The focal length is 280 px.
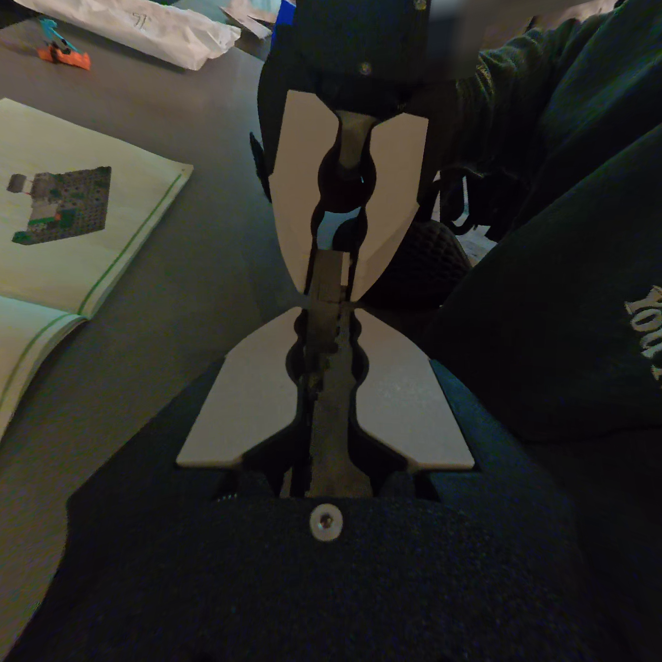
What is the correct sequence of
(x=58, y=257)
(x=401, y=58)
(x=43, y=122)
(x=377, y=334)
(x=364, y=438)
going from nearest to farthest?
(x=364, y=438)
(x=377, y=334)
(x=401, y=58)
(x=58, y=257)
(x=43, y=122)

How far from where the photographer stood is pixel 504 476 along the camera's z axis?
0.199ft

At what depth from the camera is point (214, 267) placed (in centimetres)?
26.2

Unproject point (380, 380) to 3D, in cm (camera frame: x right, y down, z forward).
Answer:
(1.5, 1.5, 8.6)

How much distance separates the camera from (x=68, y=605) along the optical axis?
42 mm

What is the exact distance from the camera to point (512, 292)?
0.209 m

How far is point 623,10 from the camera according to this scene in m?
0.214

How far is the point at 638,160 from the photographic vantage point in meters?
0.169

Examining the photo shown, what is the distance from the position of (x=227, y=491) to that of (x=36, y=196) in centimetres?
32.3

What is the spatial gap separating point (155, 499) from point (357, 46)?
0.607ft

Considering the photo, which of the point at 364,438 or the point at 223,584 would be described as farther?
the point at 364,438

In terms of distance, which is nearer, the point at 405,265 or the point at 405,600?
the point at 405,600

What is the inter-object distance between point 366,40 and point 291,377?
15.6 cm

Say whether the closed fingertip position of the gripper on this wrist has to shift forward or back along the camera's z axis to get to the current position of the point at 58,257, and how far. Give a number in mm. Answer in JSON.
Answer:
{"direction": "forward", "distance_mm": 74}

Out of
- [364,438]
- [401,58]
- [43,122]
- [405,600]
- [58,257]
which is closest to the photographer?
[405,600]

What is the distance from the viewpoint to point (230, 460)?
63mm

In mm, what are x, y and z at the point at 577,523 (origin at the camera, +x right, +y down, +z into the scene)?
(126, 98, 142)

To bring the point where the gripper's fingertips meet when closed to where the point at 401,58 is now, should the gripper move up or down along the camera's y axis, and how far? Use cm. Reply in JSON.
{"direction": "up", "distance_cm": 11.6}

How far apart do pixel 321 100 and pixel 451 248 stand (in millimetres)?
274

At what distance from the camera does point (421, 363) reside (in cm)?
9.3

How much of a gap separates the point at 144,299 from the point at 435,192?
389 mm

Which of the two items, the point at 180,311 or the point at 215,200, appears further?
the point at 215,200

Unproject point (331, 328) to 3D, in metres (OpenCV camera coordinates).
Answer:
(0.000, -0.001, 0.125)

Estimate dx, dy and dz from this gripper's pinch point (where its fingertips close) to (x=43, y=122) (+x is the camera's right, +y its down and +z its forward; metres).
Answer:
(-0.280, -0.194, 0.128)

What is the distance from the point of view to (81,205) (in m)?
0.245

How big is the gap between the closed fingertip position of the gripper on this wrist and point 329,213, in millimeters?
245

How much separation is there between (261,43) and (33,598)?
80.0 centimetres
